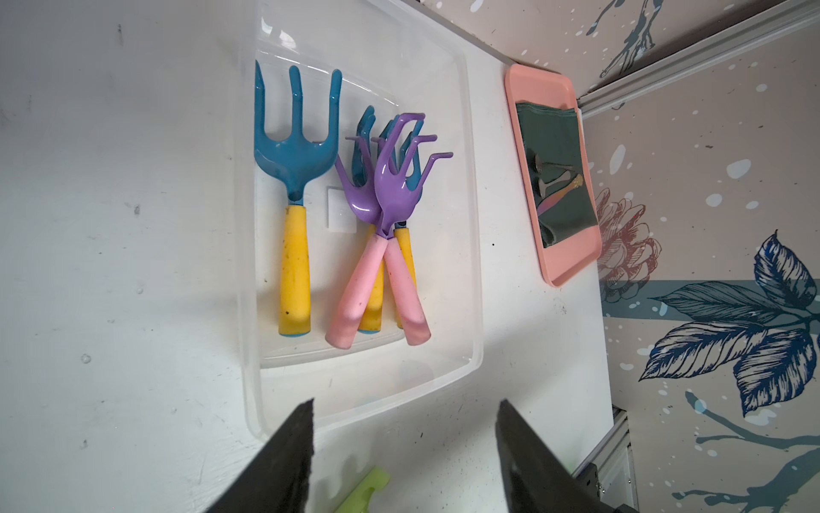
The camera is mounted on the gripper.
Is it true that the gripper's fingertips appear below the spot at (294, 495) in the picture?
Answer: no
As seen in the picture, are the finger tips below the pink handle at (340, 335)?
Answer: yes
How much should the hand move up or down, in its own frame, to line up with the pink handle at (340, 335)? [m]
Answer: 0.09m down
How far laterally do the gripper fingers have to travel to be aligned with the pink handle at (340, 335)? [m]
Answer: 0.06m to the left
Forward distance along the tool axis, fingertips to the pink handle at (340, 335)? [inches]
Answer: 5in
